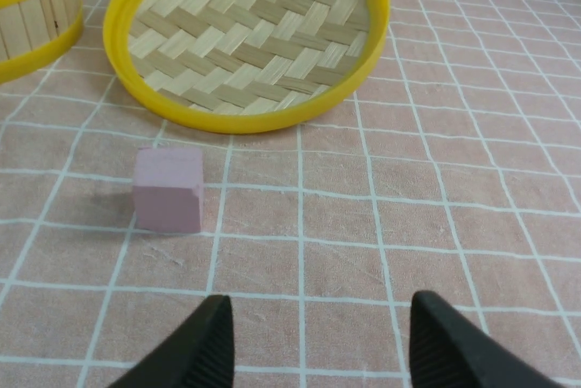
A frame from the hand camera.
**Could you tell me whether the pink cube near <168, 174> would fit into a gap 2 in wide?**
yes

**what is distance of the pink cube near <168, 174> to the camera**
From the lens, the pink cube near <168, 174> is about 26.0 cm away.

